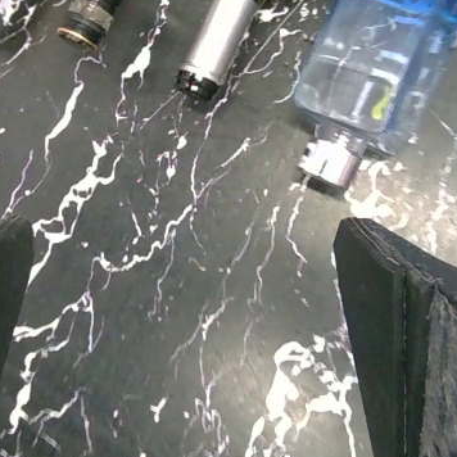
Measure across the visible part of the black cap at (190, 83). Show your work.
Real span ≈ 2.8 cm
Endpoints: (175, 78), (216, 94)
Apparent span = sqrt((216 - 175)^2 + (94 - 78)^2) = 44 px
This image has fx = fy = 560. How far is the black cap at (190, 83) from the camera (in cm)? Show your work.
Depth = focal length * real span / apparent span = 560 * 2.8 / 44 = 35.6 cm
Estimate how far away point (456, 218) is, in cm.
35.9
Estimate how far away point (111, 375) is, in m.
0.390
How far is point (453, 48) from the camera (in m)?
0.363
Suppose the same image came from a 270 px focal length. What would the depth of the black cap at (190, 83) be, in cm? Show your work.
Depth = focal length * real span / apparent span = 270 * 2.8 / 44 = 17.2 cm
